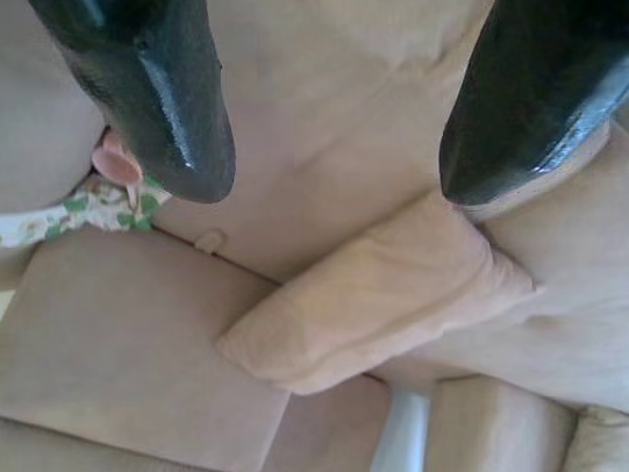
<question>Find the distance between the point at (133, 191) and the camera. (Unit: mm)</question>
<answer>761 millimeters, roughly.</answer>
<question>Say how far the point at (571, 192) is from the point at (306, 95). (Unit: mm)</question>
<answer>The distance is about 375 millimeters.</answer>
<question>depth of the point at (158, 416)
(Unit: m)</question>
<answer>Estimated at 0.881 meters.</answer>
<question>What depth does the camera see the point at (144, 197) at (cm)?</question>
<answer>About 76.8 centimeters.</answer>
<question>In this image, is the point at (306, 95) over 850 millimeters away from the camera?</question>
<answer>no</answer>
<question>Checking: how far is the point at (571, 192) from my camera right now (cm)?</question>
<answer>The point at (571, 192) sits about 63.4 centimeters away.</answer>
